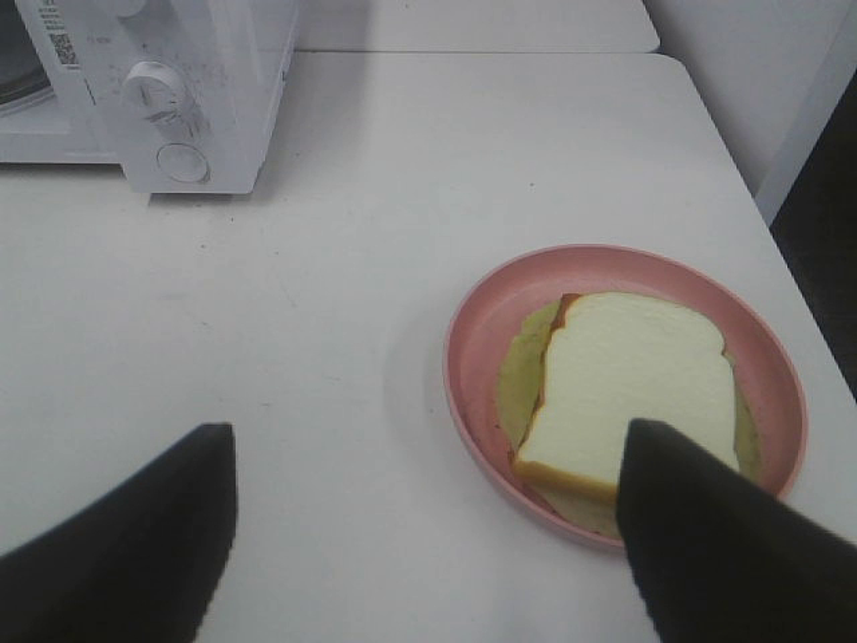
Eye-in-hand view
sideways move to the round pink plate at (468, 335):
1.3 in to the right.
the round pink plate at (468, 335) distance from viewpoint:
16.9 in.
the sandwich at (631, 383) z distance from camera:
14.5 in.
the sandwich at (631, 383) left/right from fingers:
4.6 in to the right.
